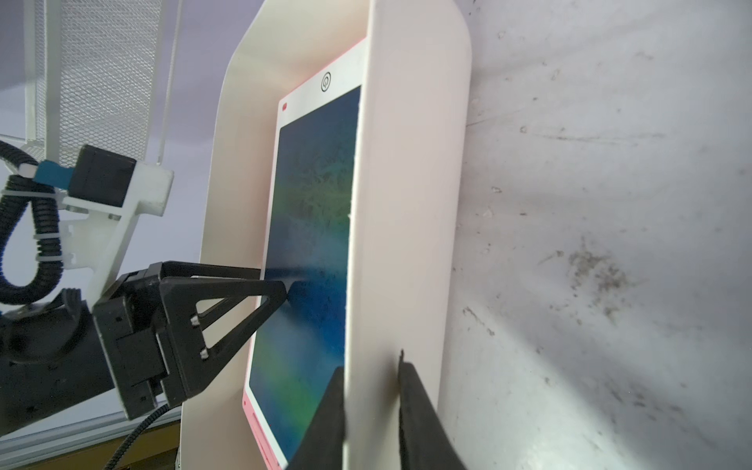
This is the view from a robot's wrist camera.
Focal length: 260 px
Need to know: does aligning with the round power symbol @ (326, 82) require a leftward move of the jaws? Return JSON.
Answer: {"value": true}
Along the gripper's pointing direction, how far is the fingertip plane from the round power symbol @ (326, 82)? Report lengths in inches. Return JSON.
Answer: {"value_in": 5.7}
